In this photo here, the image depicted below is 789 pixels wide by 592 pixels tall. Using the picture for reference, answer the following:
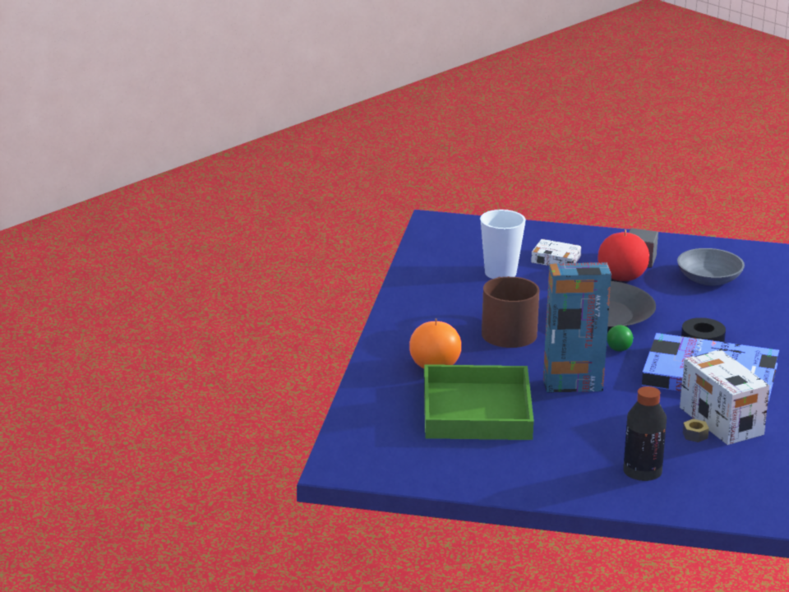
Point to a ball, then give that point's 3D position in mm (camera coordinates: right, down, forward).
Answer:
(620,338), at (339, 64, 3192)

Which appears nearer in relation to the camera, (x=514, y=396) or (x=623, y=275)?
(x=514, y=396)

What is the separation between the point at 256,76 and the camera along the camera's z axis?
5910 mm

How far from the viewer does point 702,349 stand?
3179 mm

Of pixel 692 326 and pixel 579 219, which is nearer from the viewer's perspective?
pixel 692 326

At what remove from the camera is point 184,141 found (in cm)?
579.5

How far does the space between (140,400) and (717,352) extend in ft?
6.31

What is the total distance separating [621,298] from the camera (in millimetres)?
3356

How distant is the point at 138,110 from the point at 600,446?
292.3cm

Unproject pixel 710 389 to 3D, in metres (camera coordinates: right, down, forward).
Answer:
(0.444, 0.131, 2.985)

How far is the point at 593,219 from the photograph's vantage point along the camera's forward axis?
5.55 m

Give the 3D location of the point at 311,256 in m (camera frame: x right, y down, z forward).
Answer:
(-0.207, -0.098, 5.323)

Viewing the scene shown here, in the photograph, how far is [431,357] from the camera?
3.11 meters

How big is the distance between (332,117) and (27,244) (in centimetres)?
115.2

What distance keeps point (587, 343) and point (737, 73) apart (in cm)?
361.0

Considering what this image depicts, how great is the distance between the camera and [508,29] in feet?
21.81

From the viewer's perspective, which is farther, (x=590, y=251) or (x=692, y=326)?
(x=590, y=251)

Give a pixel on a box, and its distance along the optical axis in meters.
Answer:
[724,396], 2.957 meters

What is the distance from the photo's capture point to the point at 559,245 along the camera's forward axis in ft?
11.47
